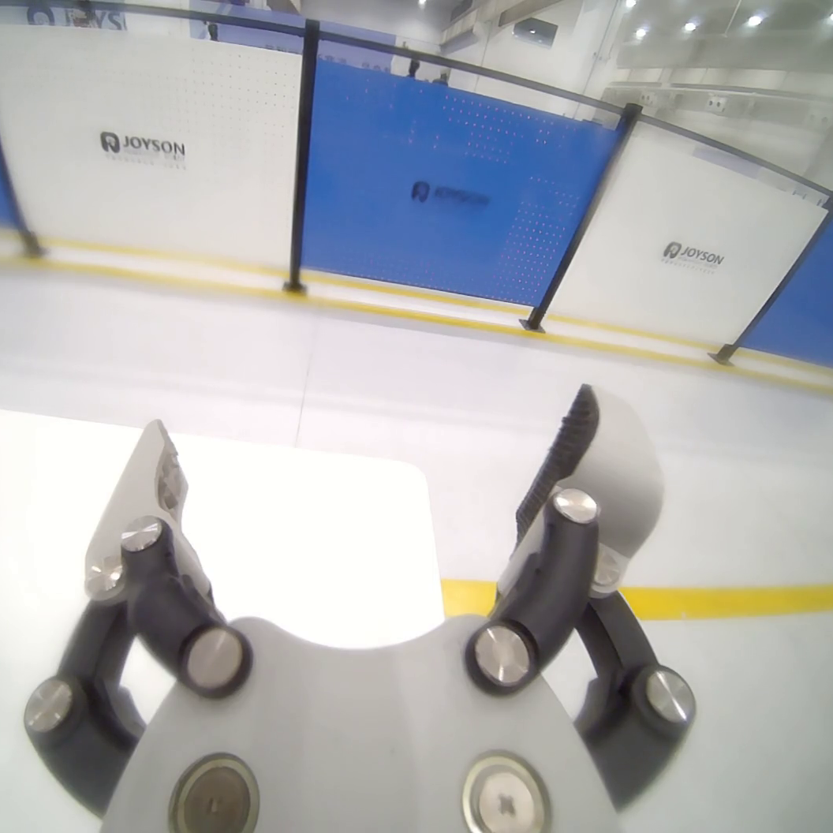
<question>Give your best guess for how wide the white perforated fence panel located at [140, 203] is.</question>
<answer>1.01 meters</answer>
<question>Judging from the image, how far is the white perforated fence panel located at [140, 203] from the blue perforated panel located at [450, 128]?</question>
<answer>1.58 meters</answer>
